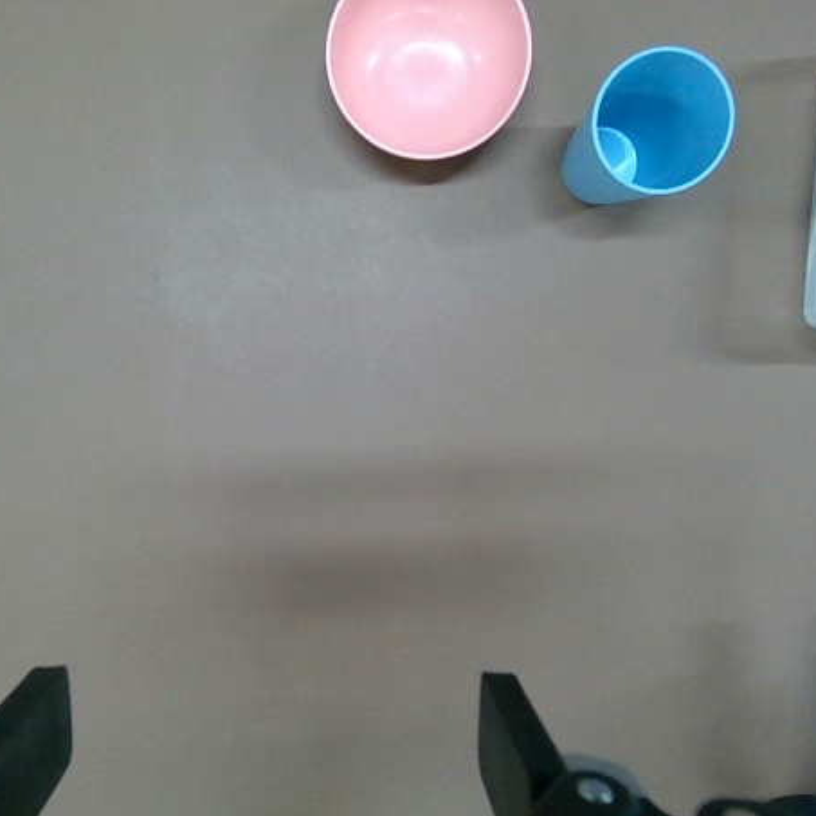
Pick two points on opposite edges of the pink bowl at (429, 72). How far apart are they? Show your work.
True size ≈ 13.1 cm
Opposite edges: (328, 79), (528, 79)
Size in the image = 528 − 328 = 200 px
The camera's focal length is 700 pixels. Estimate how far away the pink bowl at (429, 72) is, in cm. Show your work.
Depth = focal length × true size ÷ size in the image = 700 × 13.1 ÷ 200 = 45.9 cm
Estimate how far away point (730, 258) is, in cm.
51.1
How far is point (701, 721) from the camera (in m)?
0.562
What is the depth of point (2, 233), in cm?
52.8
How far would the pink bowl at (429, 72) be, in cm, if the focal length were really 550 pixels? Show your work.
Depth = focal length × true size ÷ size in the image = 550 × 13.1 ÷ 200 = 36.0 cm
